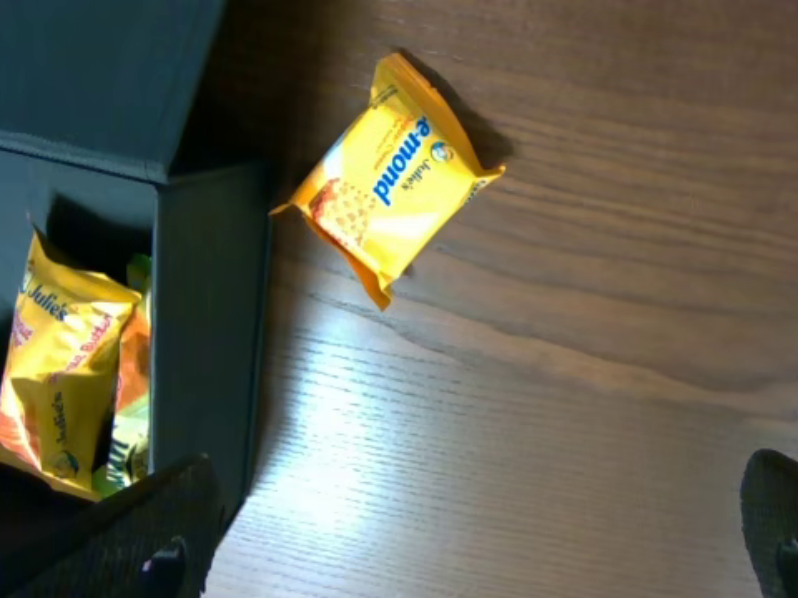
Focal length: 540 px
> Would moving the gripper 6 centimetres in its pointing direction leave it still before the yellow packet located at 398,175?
Yes
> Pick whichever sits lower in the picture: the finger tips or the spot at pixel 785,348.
The finger tips
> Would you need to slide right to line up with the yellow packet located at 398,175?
No
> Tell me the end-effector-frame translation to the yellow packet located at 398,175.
Left 2.8 centimetres, up 2.9 centimetres, forward 12.9 centimetres
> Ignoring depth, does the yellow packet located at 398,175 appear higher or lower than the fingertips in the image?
Higher
